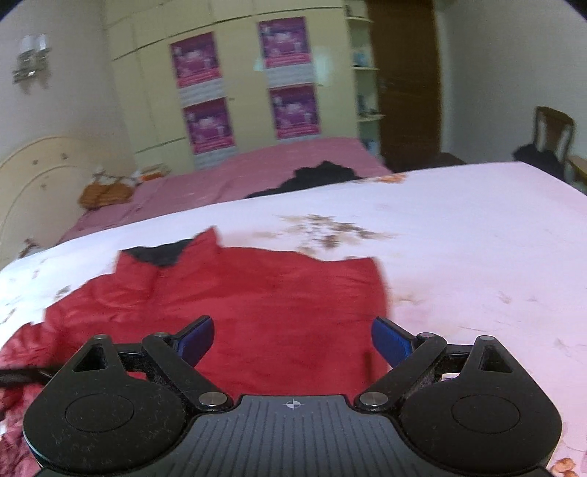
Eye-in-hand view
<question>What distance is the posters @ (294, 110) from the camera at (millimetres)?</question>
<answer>about 2058 millimetres</answer>
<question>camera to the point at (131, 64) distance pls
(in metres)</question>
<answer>about 1.583 metres</answer>
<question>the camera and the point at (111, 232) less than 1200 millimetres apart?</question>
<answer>yes</answer>
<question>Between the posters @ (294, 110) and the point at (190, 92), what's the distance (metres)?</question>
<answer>about 0.882 metres</answer>
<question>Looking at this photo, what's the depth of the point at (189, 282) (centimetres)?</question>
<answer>about 33.5 centimetres</answer>
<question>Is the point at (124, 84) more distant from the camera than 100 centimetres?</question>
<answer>yes</answer>
